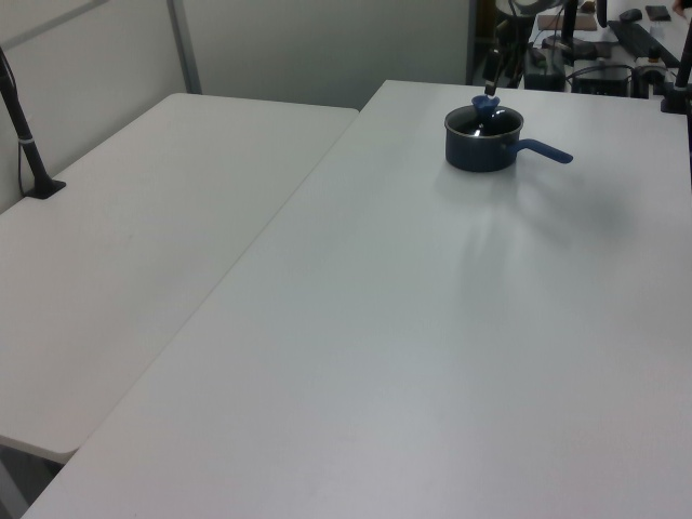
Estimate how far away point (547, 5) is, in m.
1.101
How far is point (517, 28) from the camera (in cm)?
127.3
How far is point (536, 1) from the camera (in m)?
1.101
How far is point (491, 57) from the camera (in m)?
1.299
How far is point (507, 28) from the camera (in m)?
1.278
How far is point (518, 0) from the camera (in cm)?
111.9
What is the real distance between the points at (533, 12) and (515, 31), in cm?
15.2
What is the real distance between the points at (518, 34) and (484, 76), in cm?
10.0
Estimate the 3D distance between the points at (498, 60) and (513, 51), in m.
0.051
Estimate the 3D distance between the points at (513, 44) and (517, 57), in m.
0.059
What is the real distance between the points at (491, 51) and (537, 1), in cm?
19.9
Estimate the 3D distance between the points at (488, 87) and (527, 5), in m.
0.251
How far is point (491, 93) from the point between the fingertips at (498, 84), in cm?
5.5
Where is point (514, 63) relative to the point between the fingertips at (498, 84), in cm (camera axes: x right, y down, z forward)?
3.2, -4.6, -0.1
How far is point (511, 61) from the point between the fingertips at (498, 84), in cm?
5.8
